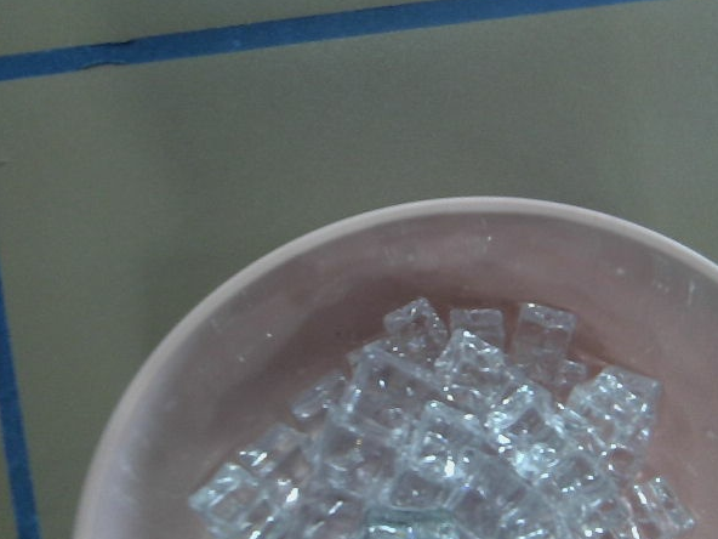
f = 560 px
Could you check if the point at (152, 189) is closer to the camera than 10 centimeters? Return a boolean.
False
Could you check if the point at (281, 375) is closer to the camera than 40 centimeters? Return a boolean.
True
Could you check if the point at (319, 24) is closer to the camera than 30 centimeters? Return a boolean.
True
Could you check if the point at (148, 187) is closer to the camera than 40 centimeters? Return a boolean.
True
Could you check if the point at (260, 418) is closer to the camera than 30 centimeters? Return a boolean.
True
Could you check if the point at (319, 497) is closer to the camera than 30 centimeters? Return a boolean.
True
